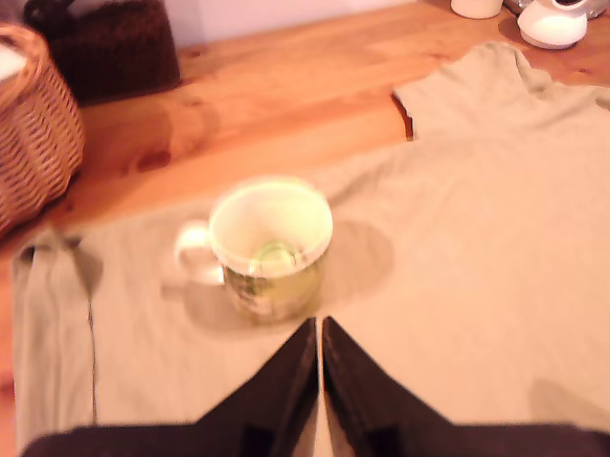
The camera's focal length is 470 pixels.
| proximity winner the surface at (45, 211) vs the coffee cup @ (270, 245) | The coffee cup @ (270, 245) |
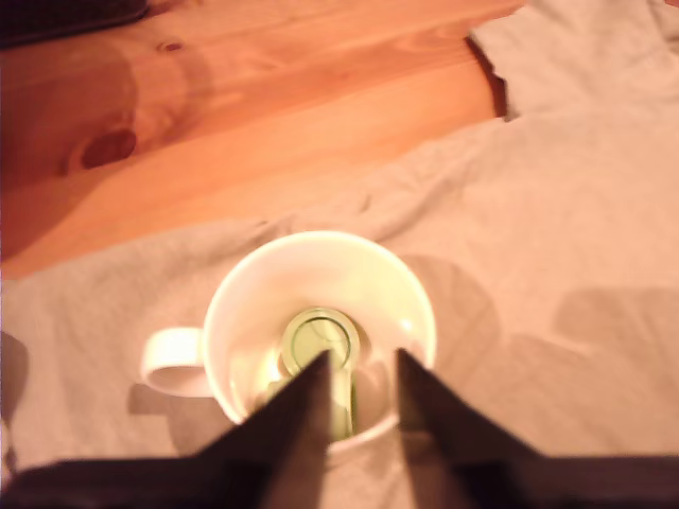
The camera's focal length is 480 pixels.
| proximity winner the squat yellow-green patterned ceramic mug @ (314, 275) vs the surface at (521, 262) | The squat yellow-green patterned ceramic mug @ (314, 275) |
